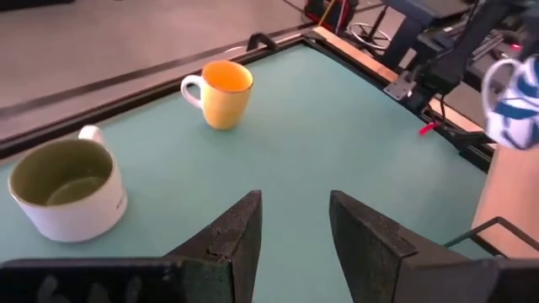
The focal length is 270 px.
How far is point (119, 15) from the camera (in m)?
2.31
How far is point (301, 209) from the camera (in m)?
0.45
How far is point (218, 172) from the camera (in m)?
0.46
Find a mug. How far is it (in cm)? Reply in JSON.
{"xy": [66, 188], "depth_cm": 36.4}
